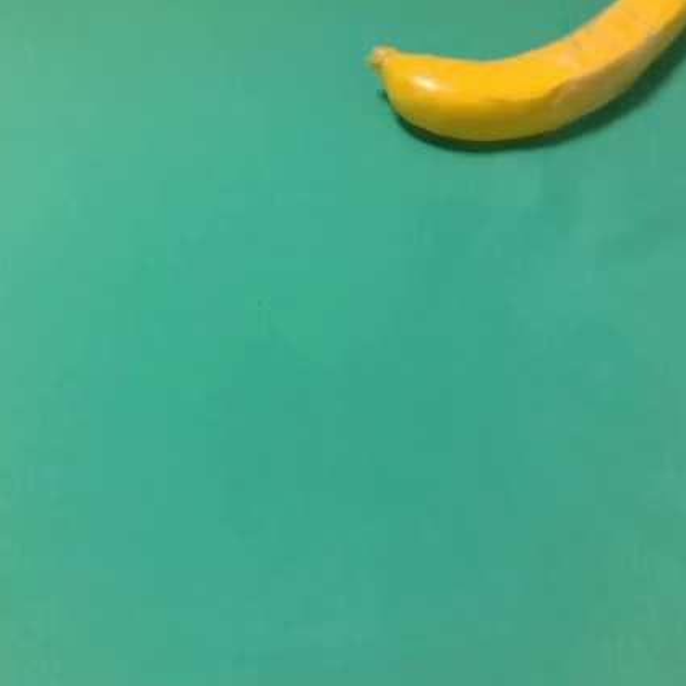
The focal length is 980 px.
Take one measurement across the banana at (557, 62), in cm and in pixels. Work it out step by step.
Real span ≈ 15.2 cm
Edge pixels: (395, 108), (683, 27)
Span in pixels = √((683 - 395)² + (108 - 27)²) = 299 px
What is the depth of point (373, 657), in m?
0.34
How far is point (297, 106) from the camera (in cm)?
48.5
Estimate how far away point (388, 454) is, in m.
0.39
